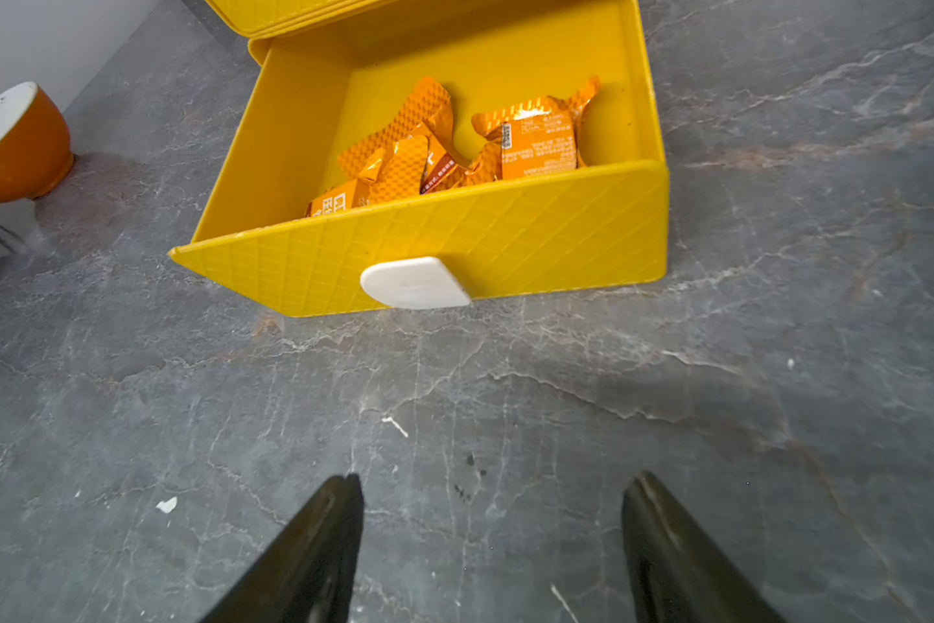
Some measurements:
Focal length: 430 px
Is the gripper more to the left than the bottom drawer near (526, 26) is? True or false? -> True
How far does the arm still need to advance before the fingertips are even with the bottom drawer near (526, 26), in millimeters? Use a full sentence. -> The forward distance from the fingertips along the gripper's axis to the bottom drawer near (526, 26) is 229mm.
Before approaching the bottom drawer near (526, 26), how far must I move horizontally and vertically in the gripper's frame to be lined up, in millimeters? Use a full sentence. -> Aligning the claw with the bottom drawer near (526, 26) in gripper coordinates takes 19mm to the right and 82mm up.
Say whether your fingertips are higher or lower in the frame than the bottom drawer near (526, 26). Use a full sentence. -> The fingertips are lower in the frame.
